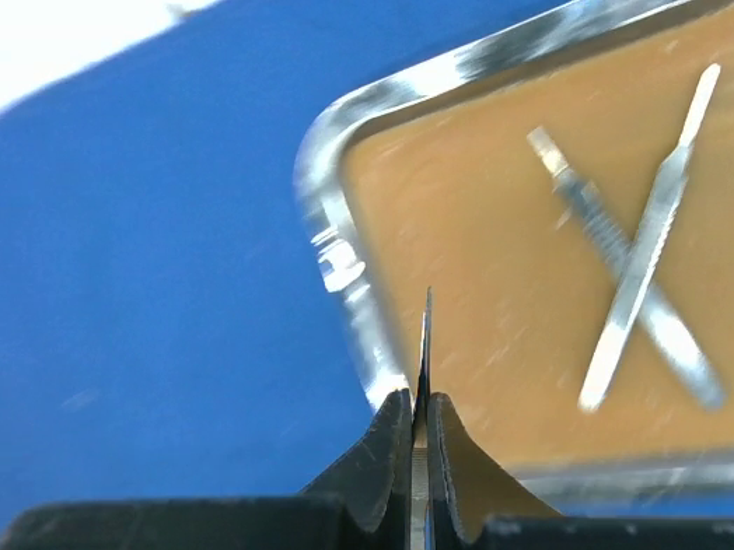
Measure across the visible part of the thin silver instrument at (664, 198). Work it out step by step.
True size: about 13.1 cm
Endpoints: (590, 411), (711, 65)
Size in the image = sqrt((711 - 590)^2 + (411 - 65)^2) = 367 px
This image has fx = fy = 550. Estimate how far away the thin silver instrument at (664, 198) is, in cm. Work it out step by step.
Depth = focal length * true size / size in the image = 550 * 13.1 / 367 = 19.6 cm
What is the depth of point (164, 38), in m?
0.23
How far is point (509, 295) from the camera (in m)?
0.22
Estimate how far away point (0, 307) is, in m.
0.32
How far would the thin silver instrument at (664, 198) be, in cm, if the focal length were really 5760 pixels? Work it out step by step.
Depth = focal length * true size / size in the image = 5760 * 13.1 / 367 = 205.6 cm
